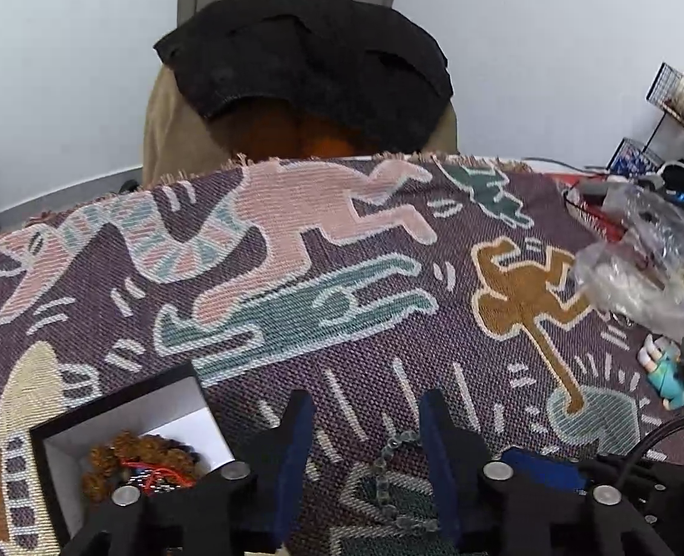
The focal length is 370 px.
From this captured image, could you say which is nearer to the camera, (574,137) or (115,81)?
(574,137)

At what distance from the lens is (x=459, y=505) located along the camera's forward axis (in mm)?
68

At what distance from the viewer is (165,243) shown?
0.299 metres

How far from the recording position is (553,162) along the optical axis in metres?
0.573

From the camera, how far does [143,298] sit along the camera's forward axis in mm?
260

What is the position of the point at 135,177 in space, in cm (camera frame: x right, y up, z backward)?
(-93.8, 46.8, -146.3)

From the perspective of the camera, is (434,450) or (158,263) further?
(158,263)

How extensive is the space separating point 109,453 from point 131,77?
149.5 cm

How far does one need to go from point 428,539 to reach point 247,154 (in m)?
0.536

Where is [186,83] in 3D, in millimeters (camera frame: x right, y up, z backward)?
(-207, 257, -412)

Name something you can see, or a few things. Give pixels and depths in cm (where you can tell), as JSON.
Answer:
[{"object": "black box", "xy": [131, 428], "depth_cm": 17.6}, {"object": "small teal figurine", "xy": [667, 373], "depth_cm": 25.3}, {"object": "grey-green bead bracelet", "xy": [388, 479]}, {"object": "patterned woven cloth", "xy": [361, 277], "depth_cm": 30.5}, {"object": "crumpled clear plastic bag", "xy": [664, 277]}]

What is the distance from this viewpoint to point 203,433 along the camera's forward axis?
0.199m

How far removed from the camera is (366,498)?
7.48 inches

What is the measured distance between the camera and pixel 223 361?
0.778ft

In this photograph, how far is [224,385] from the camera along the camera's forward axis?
0.226 metres

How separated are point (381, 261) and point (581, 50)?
0.889 metres

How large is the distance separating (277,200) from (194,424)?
21.2 centimetres

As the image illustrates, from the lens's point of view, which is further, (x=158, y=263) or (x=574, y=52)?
(x=574, y=52)
